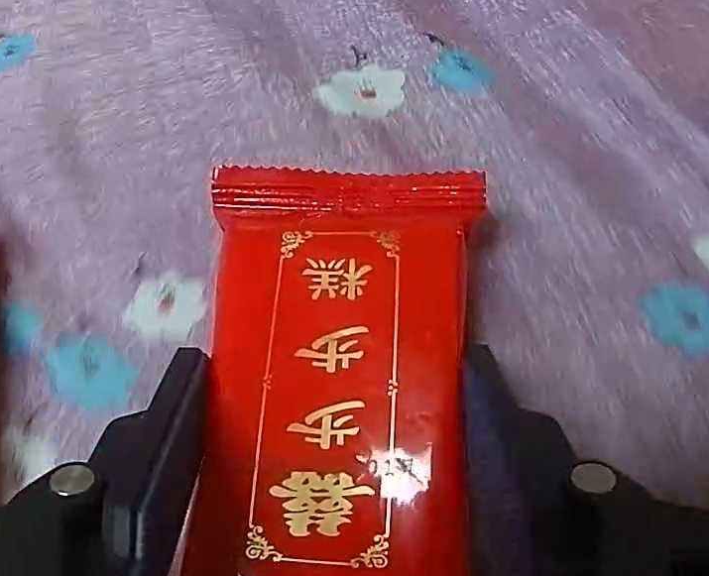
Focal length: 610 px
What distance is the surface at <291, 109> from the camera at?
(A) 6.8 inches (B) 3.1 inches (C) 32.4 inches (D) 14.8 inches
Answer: A
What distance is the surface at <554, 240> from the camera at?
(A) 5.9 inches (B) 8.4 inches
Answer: A
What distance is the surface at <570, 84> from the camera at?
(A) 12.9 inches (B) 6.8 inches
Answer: B
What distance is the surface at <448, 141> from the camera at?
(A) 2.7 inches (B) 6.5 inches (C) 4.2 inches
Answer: B
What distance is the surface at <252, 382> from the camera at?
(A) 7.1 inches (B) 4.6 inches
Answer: B
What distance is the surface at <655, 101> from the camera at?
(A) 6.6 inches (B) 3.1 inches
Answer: A
